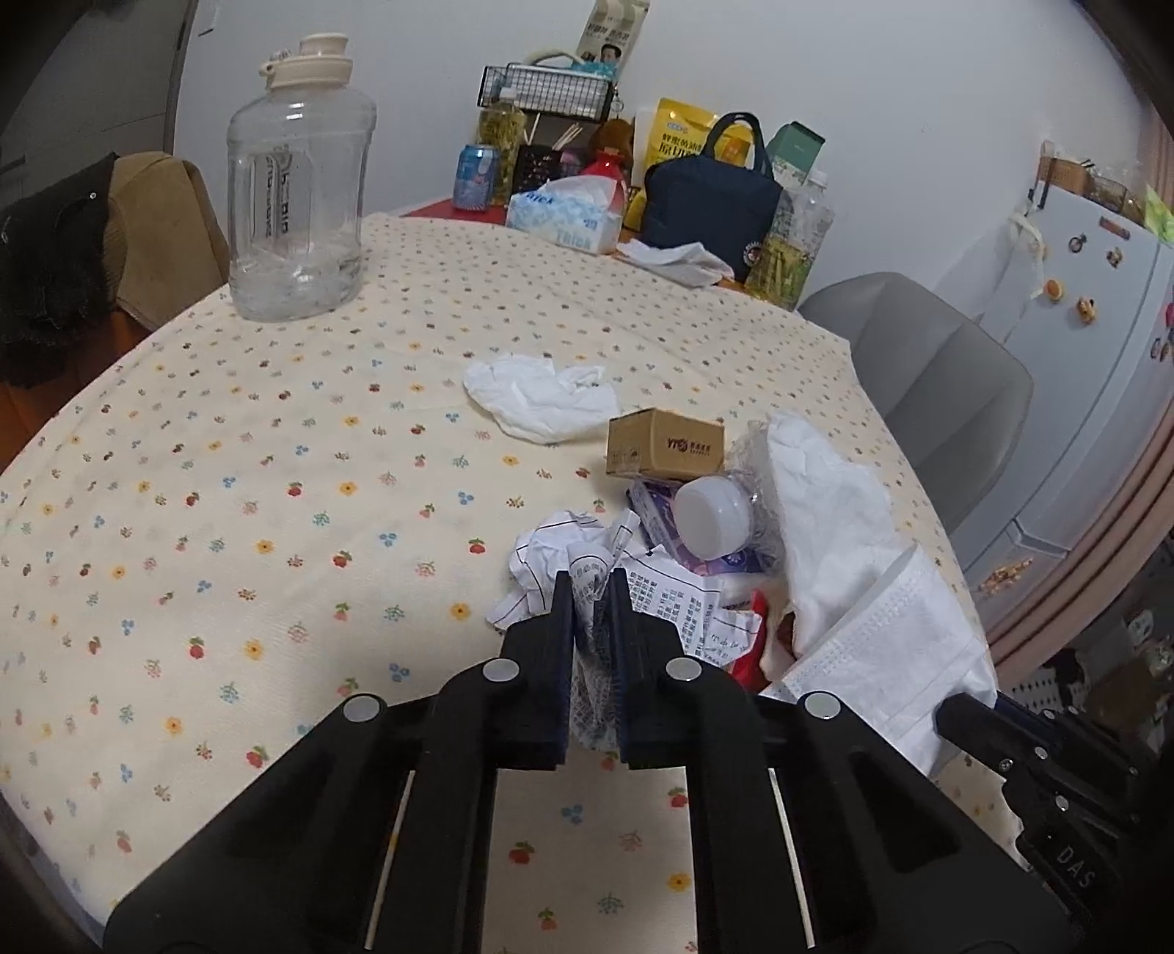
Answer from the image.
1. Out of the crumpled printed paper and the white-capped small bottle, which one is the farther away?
The white-capped small bottle.
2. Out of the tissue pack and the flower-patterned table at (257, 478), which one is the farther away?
The tissue pack.
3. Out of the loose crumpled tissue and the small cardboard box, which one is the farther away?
The loose crumpled tissue.
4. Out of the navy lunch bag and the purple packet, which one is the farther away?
The navy lunch bag.
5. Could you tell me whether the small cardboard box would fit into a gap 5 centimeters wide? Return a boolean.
True
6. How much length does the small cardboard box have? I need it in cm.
5.4 centimeters.
